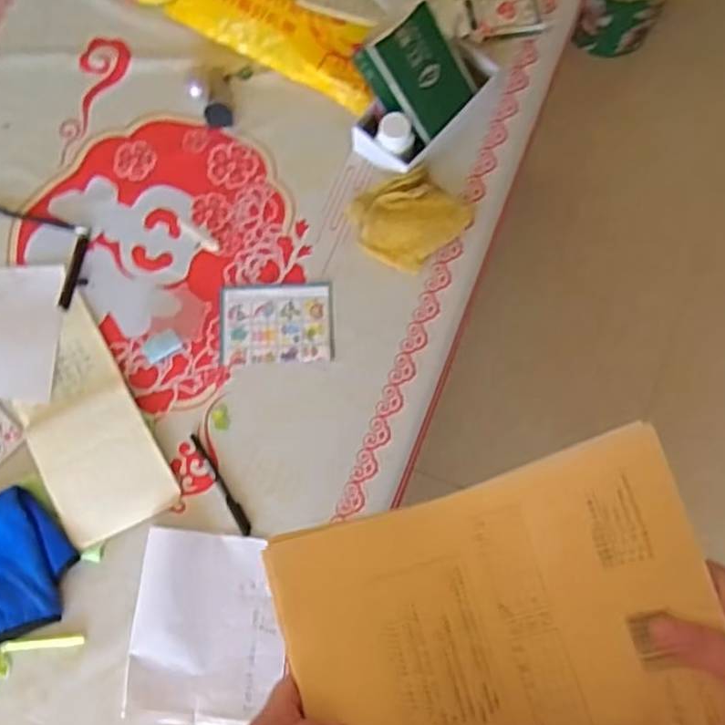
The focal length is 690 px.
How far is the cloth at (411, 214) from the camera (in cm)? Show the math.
Edge pixels: (366, 252), (444, 189)
Actual span across the line of sight ≈ 12.3 cm
Apparent span = √((444 - 366)² + (252 - 189)²) = 100 px
Depth = focal length · actual span / apparent span = 690 · 12.3 / 100 = 84.9 cm
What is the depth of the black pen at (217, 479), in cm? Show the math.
Edge pixels: (194, 434), (250, 536)
Actual span across the line of sight ≈ 13.6 cm
Apparent span = √((250 - 194)² + (536 - 434)²) = 116 px
Depth = focal length · actual span / apparent span = 690 · 13.6 / 116 = 80.9 cm
